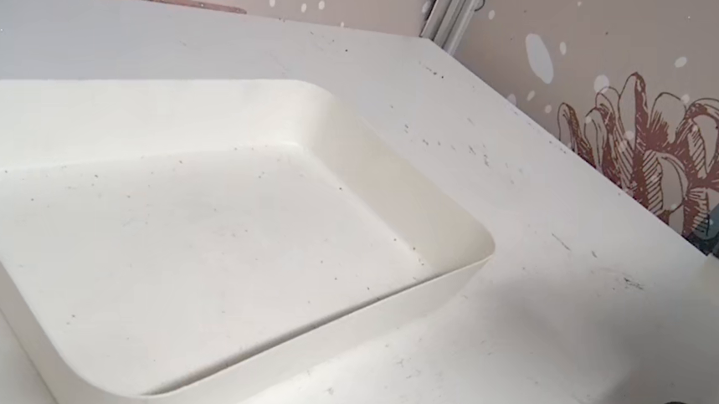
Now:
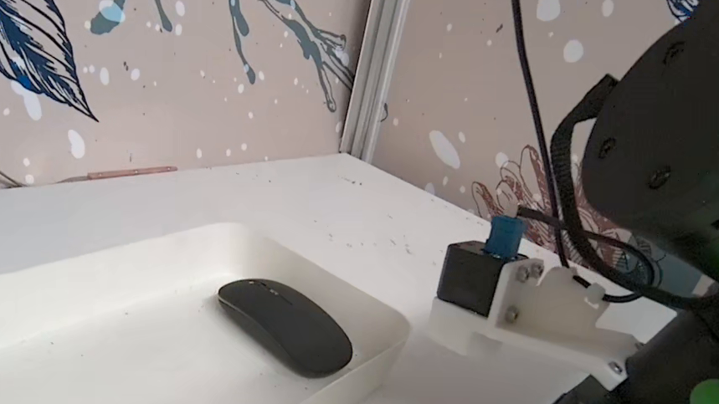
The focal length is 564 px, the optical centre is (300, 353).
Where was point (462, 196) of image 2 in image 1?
[546, 116]
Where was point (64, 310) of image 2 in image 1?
[117, 140]
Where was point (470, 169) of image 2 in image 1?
[563, 87]
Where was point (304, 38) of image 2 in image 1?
out of view
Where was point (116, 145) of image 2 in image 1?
out of view
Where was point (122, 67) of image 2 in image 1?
out of view
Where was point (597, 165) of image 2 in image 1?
moved
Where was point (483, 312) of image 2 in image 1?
moved
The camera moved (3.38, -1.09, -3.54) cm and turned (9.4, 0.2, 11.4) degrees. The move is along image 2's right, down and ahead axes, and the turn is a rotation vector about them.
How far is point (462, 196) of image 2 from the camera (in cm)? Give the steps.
Match in image 1: (546, 116)
Lens distortion: small, but non-square pixels can throw off triangulation
Depth ~ 84.0 cm
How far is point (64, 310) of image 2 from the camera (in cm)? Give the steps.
Match in image 1: (117, 140)
Lens distortion: small, but non-square pixels can throw off triangulation
Depth ~ 37.0 cm
